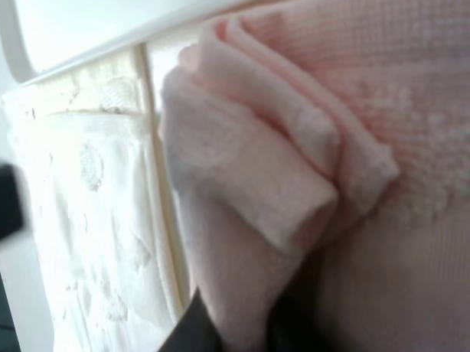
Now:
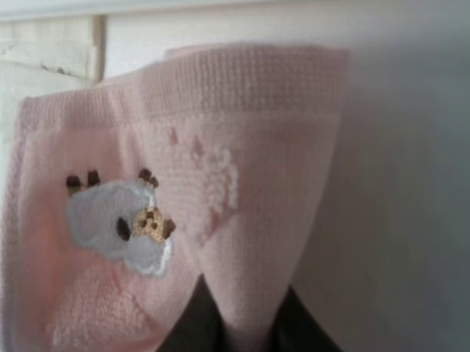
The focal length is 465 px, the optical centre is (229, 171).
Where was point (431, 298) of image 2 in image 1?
out of view
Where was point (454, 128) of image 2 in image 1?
out of view
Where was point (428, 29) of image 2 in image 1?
out of view
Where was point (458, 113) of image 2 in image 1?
out of view
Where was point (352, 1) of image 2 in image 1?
out of view
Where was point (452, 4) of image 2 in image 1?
out of view
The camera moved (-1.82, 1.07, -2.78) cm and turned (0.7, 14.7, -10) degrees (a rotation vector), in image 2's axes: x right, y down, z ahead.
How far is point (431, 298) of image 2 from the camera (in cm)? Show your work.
In image 1: out of view, so can't triangulate
Depth: about 13.9 cm
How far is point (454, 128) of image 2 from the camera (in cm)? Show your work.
In image 1: out of view, so can't triangulate
Depth: about 12.9 cm
